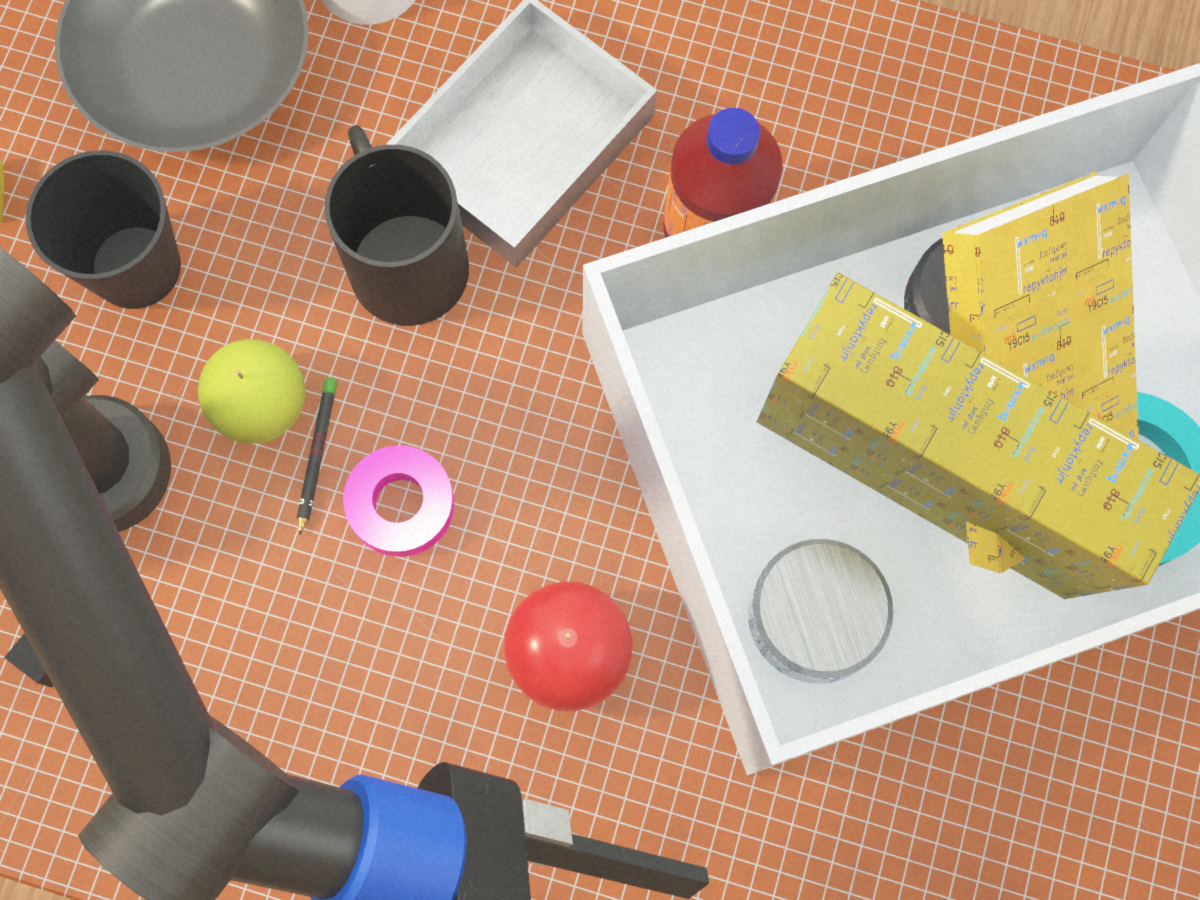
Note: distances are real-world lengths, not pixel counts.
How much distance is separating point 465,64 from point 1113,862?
2.121 ft

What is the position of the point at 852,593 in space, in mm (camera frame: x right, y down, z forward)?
(152, 86, 904)

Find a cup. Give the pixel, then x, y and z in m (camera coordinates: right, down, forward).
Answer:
[105,228], at (-0.323, -0.145, 0.983)

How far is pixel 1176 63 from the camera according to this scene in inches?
75.50

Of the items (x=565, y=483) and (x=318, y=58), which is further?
(x=318, y=58)

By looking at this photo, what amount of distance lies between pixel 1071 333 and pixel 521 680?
37.4cm

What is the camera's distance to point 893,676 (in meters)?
0.926

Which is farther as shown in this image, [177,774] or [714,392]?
[714,392]

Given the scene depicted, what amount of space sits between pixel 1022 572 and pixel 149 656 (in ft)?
1.772

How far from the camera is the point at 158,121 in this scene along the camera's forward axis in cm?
101.1

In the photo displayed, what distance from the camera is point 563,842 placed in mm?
746

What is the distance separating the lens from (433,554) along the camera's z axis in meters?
0.945

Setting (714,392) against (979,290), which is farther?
(714,392)

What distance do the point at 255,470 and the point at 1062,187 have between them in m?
0.520

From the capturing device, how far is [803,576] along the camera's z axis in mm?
906

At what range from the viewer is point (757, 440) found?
3.163 feet

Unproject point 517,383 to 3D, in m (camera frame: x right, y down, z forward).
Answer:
(-0.053, -0.043, 0.975)

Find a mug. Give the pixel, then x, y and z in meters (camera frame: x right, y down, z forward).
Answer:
(398, 225), at (-0.134, -0.149, 0.997)

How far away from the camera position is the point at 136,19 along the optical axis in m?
1.031
